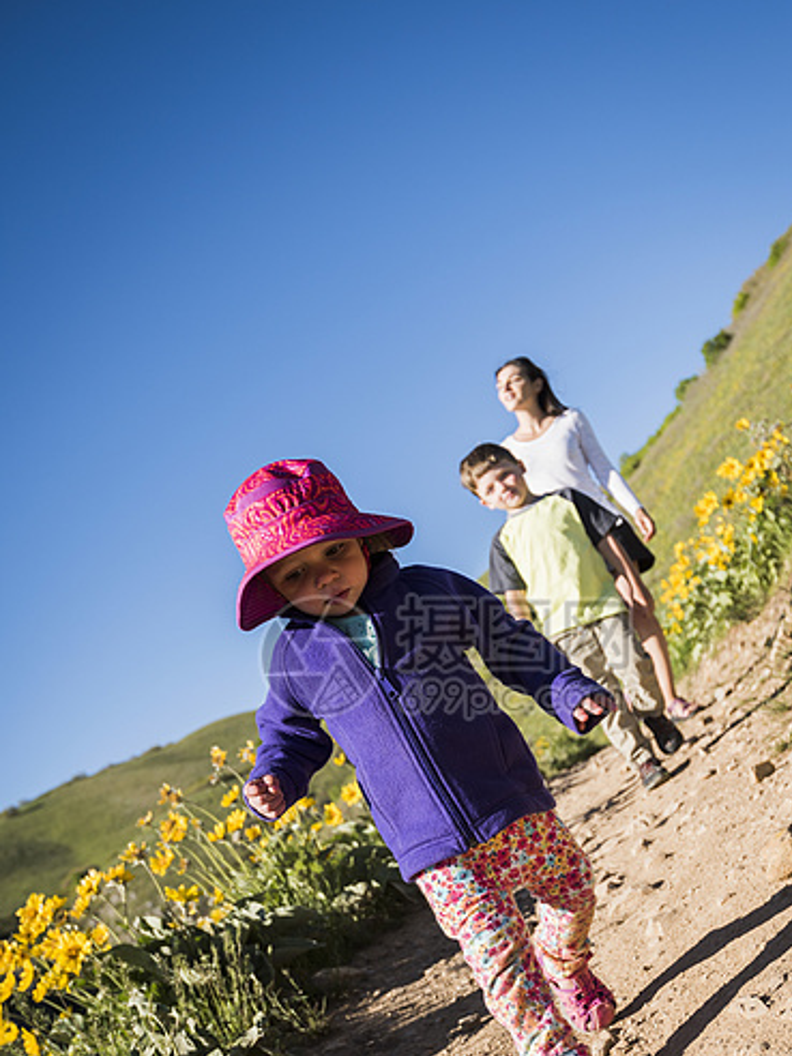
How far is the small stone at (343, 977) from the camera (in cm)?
433.6
